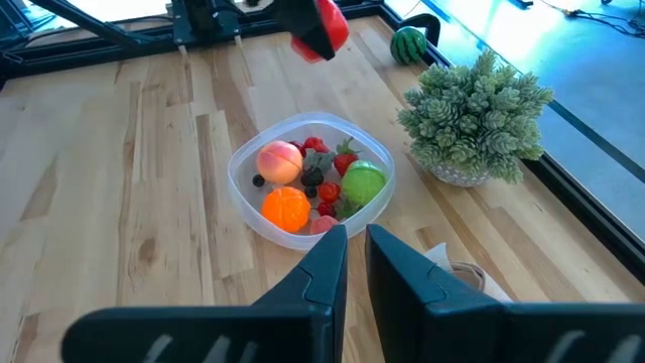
Stretching a string straight from the camera to each, which of the green apple or the striped watermelon needs less string?
A) the green apple
B) the striped watermelon
Answer: A) the green apple
With y pointing up, when moving the mouse from the red tomato at pixel <335, 23> to the green apple, is the vertical offset positive or negative?
A) positive
B) negative
Answer: B) negative
